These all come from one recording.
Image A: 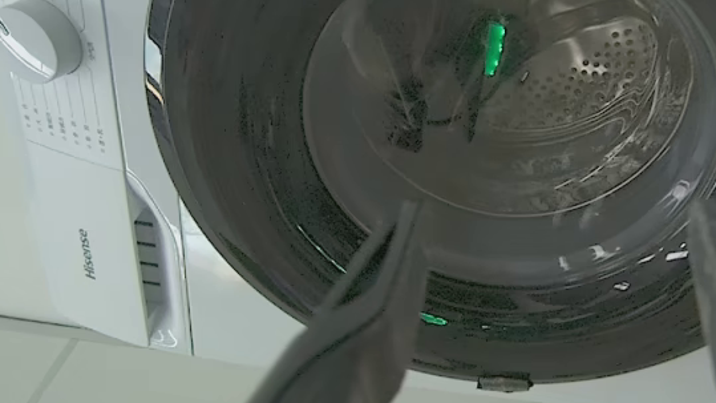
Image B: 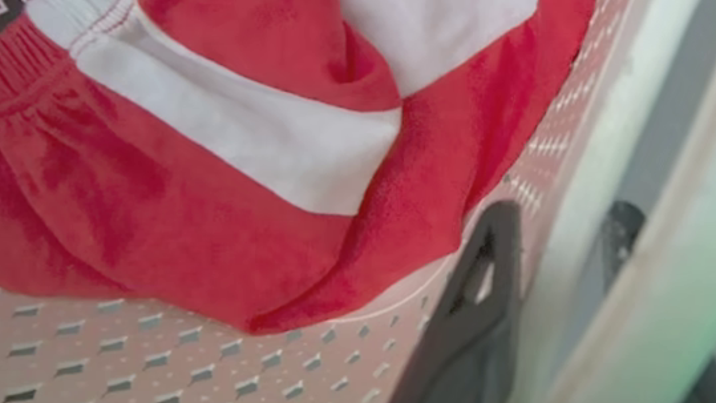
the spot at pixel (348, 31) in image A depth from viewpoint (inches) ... 17.7
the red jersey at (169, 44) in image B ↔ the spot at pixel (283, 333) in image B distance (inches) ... 3.4
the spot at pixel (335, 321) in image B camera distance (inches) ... 8.1
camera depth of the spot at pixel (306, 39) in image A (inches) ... 17.3
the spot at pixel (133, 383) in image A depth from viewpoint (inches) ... 56.0
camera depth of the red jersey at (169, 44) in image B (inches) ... 7.4
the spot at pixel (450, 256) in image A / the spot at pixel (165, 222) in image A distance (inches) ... 9.0
